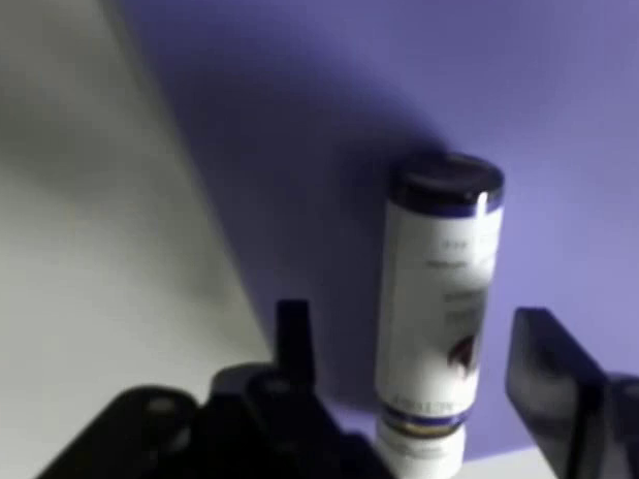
1. From this vantage point, how far off is the spot at pixel <129, 273>?
(1) 187 mm
(2) 124 mm
1
2. For this image, determine the depth of the spot at pixel <148, 309>.
(1) 191 mm
(2) 1313 mm
(3) 691 mm
(4) 363 mm
1
3. what is distance between the spot at pixel <210, 40> and the spot at pixel <71, 67>
(1) 32 mm
(2) 51 mm
1
